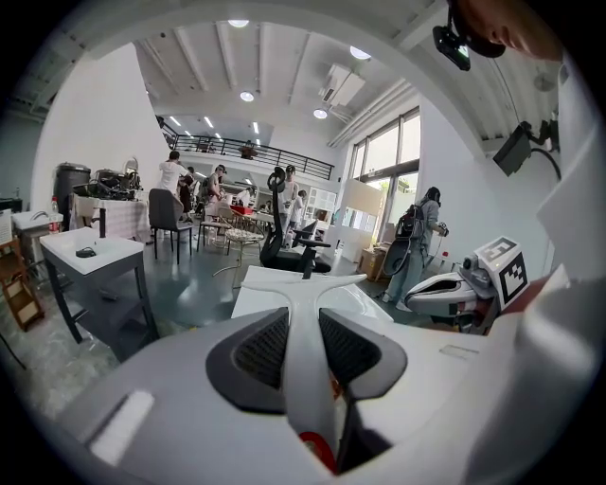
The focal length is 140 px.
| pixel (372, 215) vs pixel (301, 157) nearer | Pixel (372, 215) |
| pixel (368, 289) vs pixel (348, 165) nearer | Pixel (368, 289) |
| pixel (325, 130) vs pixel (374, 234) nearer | Pixel (374, 234) |
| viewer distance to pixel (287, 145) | 5.82 m |
